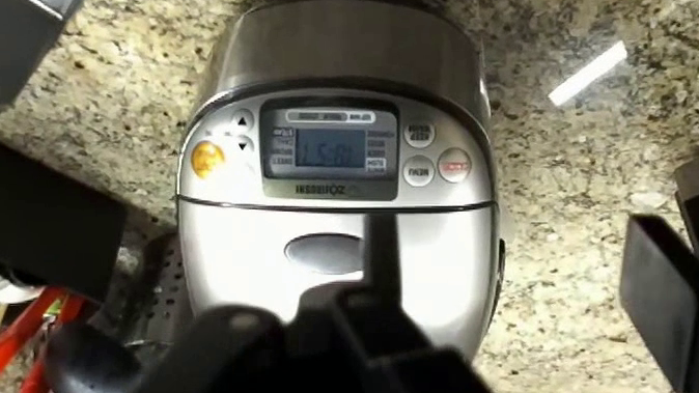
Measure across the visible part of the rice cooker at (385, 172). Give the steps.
Real span ≈ 20.2 cm
Opposite edges: (185, 139), (496, 191)
Span in the image = √((496 − 185)² + (191 − 139)²) = 315 px
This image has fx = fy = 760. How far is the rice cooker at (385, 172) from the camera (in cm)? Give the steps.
Distance from the camera = focal length × real span / span in the image = 760 × 20.2 / 315 = 48.7 cm
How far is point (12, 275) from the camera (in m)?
0.62
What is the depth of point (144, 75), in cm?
63.9
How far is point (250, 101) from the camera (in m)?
0.46
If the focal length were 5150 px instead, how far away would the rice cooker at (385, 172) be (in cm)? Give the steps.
Distance from the camera = focal length × real span / span in the image = 5150 × 20.2 / 315 = 330.3 cm
